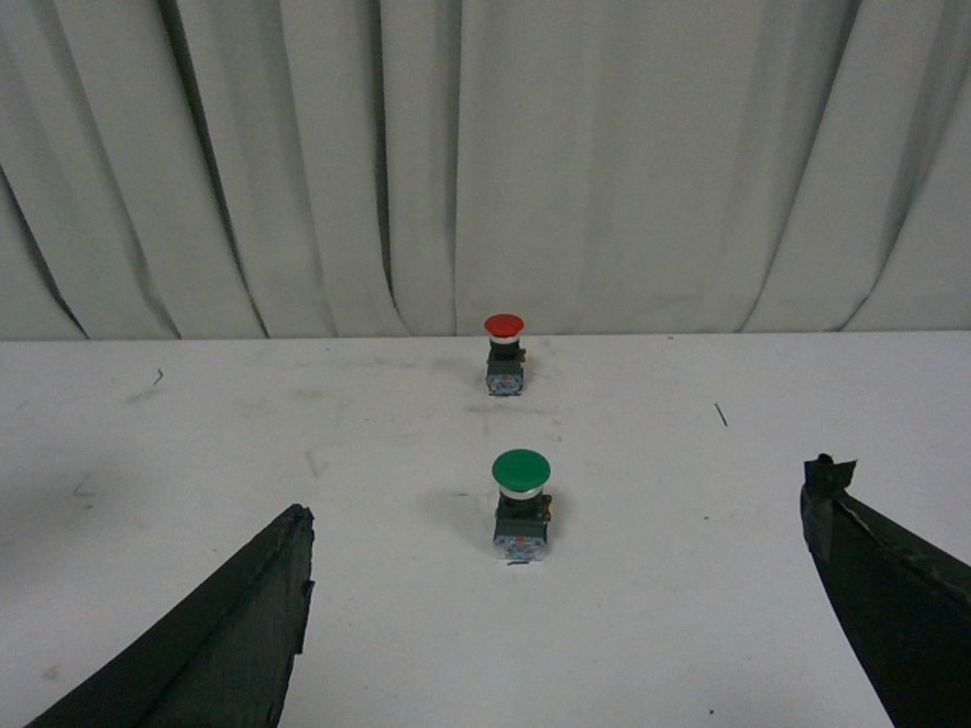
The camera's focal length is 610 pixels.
Relative to the green button seen at (521, 470), does the red-capped button seen at (504, 325) belong to the background or the foreground of the shot?
the background

Assuming they are the same real size, which would fill less of this camera's frame, the red-capped button seen at (504, 325) or the green button seen at (521, 470)?
the red-capped button

